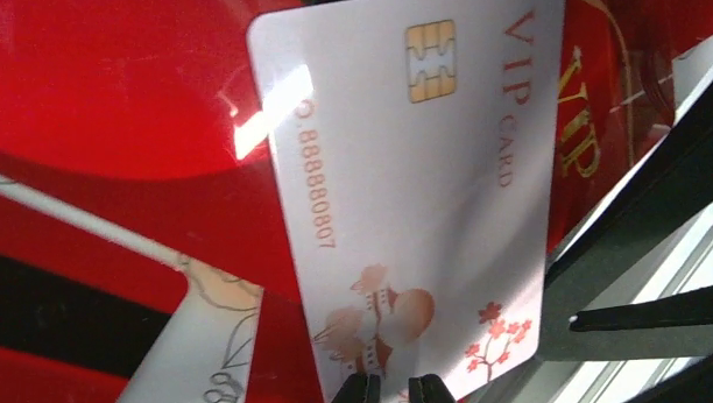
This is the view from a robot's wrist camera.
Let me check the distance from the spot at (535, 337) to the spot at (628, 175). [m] Roughly 0.046 metres in a straight line.
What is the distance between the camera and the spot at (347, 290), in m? The camera is 0.084 metres from the spot at (347, 290).
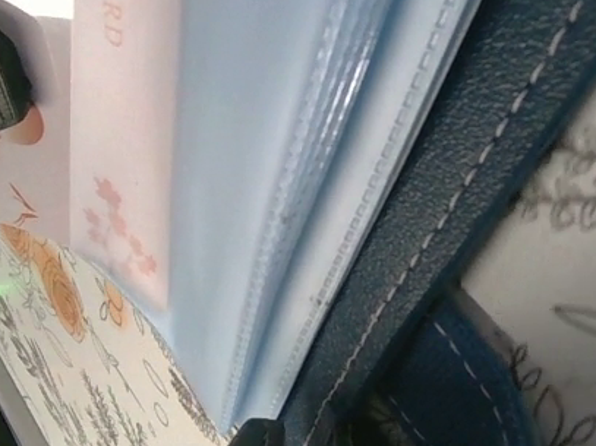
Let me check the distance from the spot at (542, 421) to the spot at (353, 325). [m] Roughly 0.025 metres in a straight line.
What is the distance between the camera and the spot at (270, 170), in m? The camera is 0.079 metres from the spot at (270, 170).
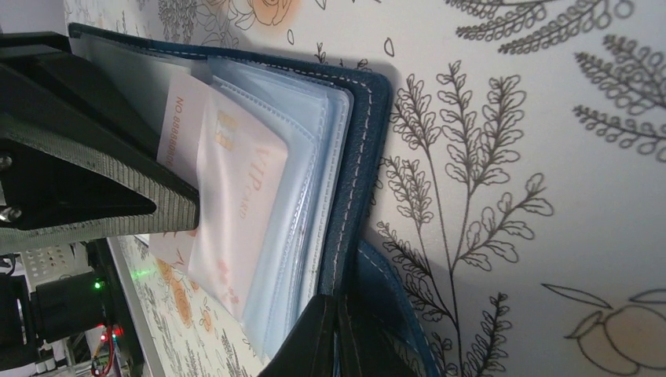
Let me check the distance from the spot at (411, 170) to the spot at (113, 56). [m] Roughly 0.133 metres in a straight line.
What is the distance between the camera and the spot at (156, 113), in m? The camera is 0.127 metres from the spot at (156, 113).
